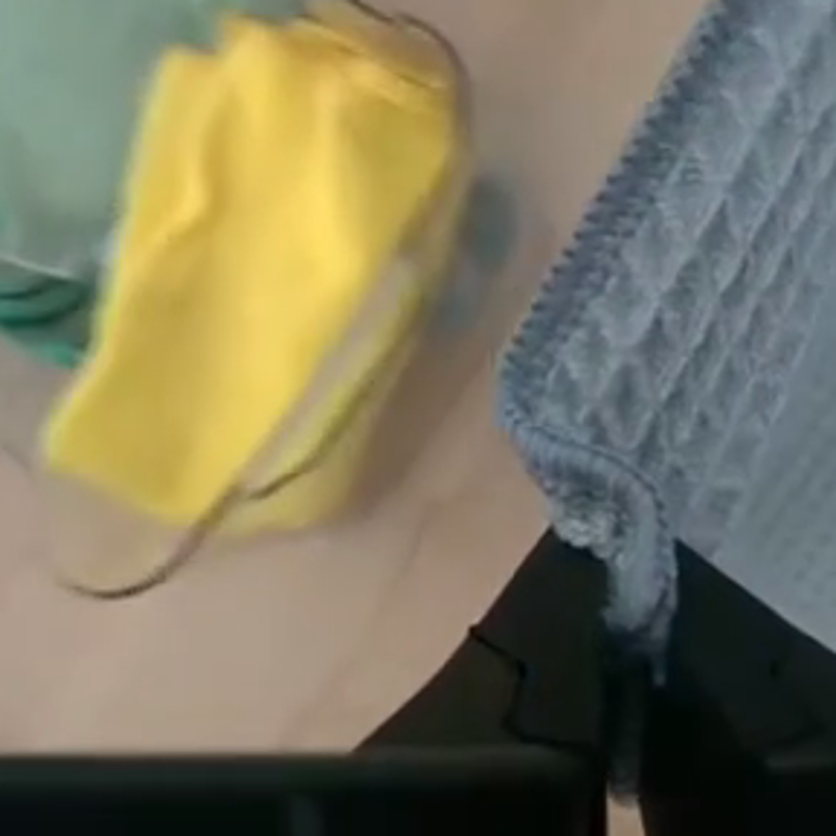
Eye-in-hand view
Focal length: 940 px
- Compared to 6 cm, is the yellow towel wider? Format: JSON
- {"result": true}
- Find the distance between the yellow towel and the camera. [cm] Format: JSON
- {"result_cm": 27.0}
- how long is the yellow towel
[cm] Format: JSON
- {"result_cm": 15.4}
